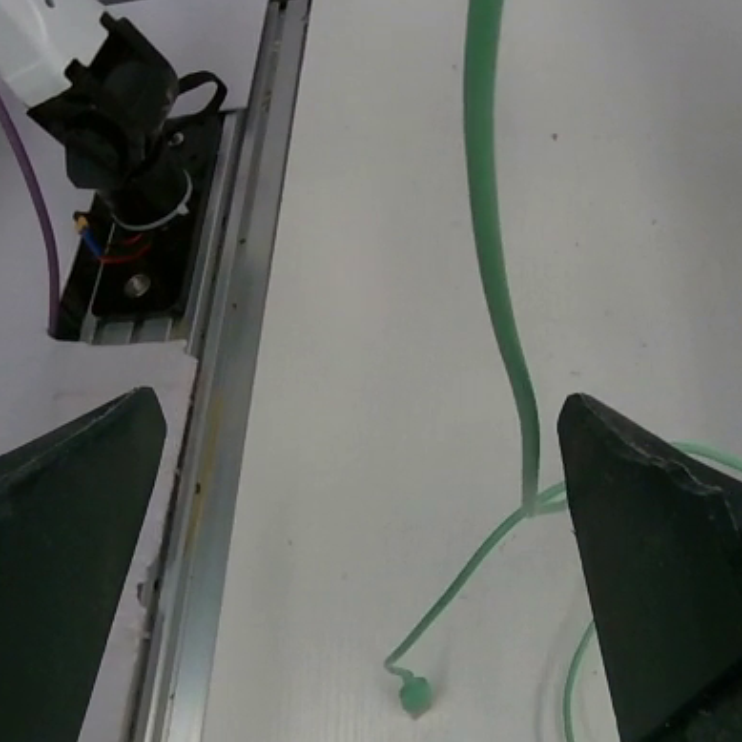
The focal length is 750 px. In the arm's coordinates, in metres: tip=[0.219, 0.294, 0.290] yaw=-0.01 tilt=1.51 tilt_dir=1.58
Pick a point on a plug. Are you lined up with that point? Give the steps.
Plug: at (409, 691)
Going straight down, the gripper lands at: (465, 674)
Offset right in the image: about -0.028 m
Offset up in the image: about -0.007 m
Image right, in the arm's axes = (cos(yaw), sin(yaw)) = (cos(-0.01), sin(-0.01)) = (1.000, -0.010)
Image up, in the arm's axes = (-sin(yaw), cos(yaw)) = (0.010, 1.000)
Move = offset right * image right + offset up * image up = -0.028 * (1.000, -0.010) + (-0.007) * (0.010, 1.000) = (-0.028, -0.007) m
Goal = tip + move = (0.219, 0.294) + (-0.028, -0.007) = (0.191, 0.287) m
Distance to move = sqrt((-0.028)^2 + (-0.007)^2) = 0.029 m
Lined up (within 0.02 m)? 0.029 >= 0.02, so no
